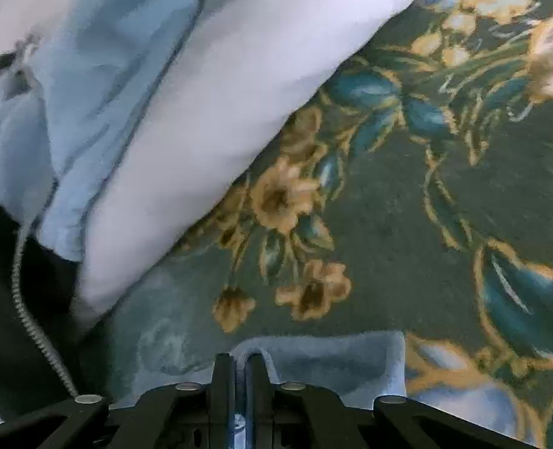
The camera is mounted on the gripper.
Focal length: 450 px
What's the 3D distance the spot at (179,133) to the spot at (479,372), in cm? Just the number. 18.3
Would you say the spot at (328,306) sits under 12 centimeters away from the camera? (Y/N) N
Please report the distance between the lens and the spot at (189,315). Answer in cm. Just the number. 26.3
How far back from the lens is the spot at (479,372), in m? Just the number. 0.157
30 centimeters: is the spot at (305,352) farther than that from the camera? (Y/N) N
